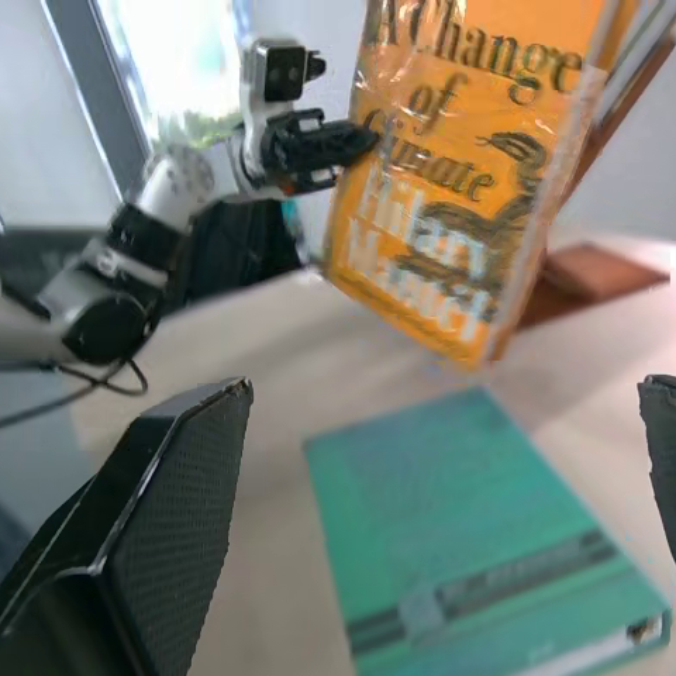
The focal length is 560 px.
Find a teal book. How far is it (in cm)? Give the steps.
Location: (473, 569)
Opposite edges: (336, 590), (589, 512)
Size in the image = √((589 − 336)² + (590 − 512)²) = 265 px
Actual size ≈ 16.1 cm
Depth = focal length × actual size / size in the image = 560 × 16.1 / 265 = 34.0 cm
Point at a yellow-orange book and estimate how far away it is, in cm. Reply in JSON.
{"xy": [476, 90], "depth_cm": 36.9}
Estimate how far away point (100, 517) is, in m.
0.062
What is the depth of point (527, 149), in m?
0.345
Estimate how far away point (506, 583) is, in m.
0.310
